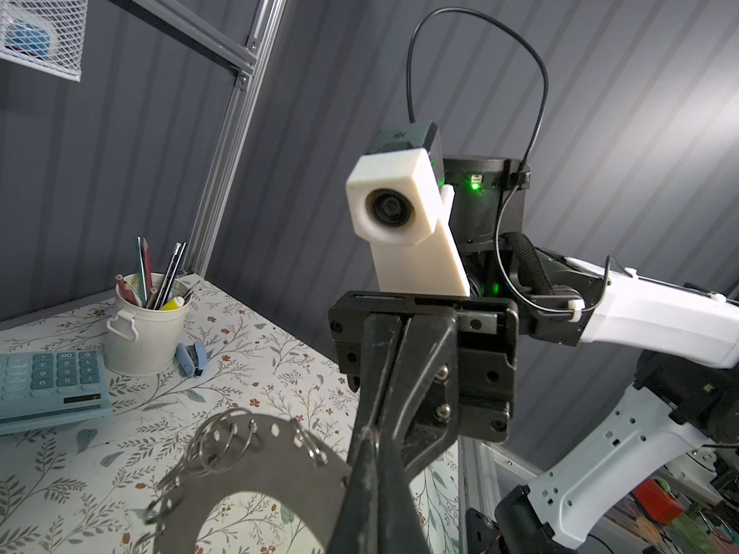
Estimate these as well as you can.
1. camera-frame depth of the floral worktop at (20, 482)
Around 0.326m
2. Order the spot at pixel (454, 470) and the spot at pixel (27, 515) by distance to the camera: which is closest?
The spot at pixel (27, 515)
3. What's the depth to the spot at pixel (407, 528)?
Around 0.063m
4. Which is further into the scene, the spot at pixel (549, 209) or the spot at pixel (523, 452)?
The spot at pixel (523, 452)
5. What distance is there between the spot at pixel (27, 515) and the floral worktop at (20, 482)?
Around 0.036m
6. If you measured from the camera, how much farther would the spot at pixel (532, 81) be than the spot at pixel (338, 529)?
Around 0.497m
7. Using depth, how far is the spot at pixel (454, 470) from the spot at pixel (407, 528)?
Around 0.641m
